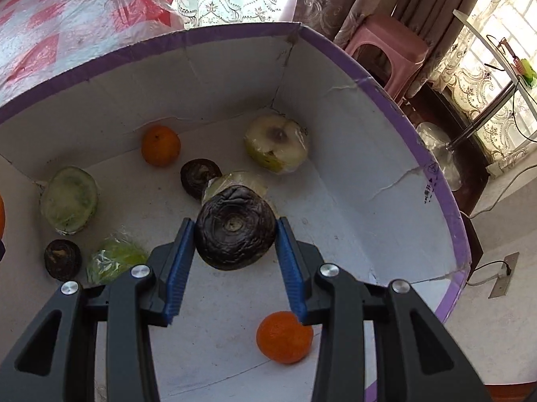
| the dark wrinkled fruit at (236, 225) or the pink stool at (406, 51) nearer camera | dark wrinkled fruit |
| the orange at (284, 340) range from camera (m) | 0.142 |
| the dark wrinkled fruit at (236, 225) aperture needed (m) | 0.041 |
